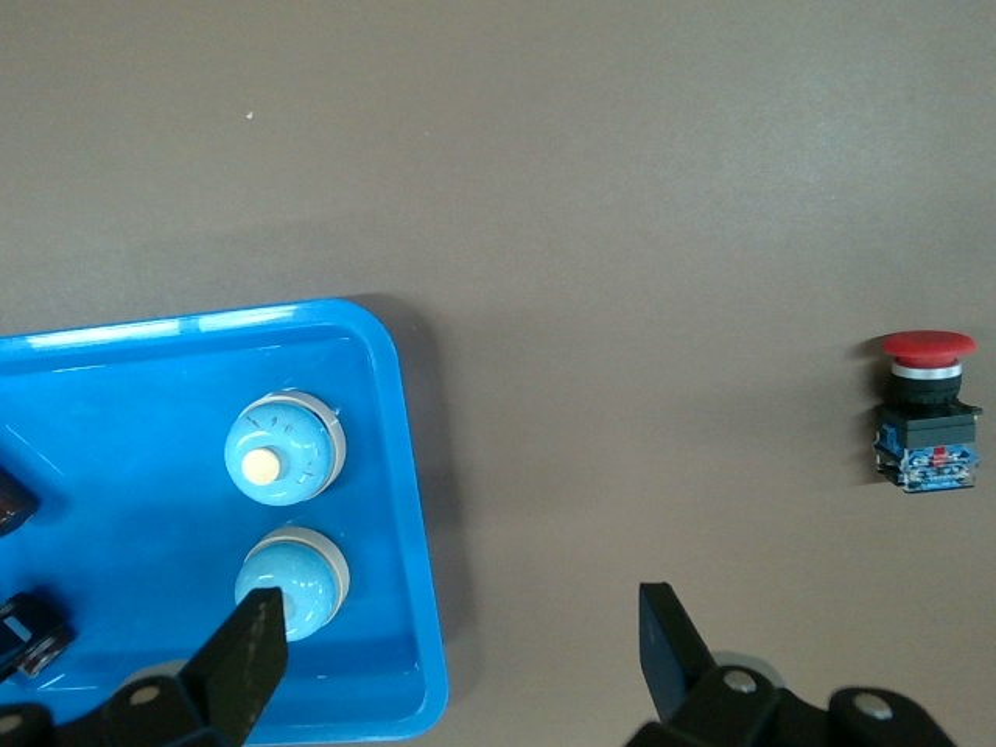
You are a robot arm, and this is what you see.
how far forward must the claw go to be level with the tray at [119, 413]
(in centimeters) Around 20.2 cm
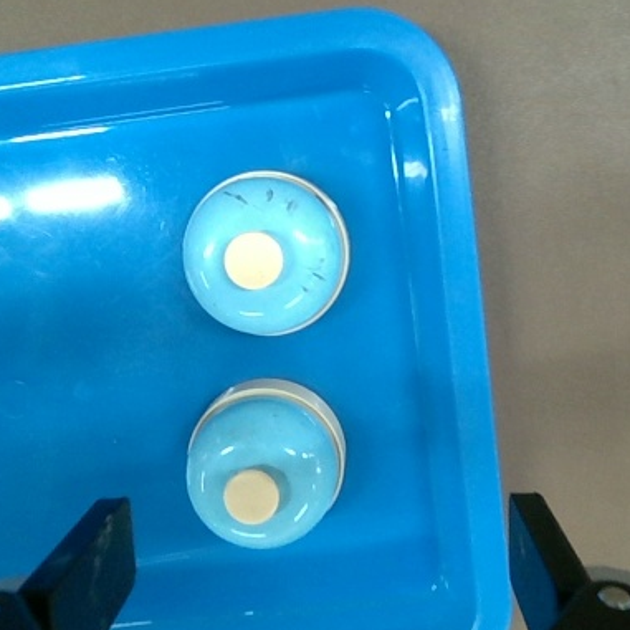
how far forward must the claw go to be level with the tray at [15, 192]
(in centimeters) Around 10.7 cm
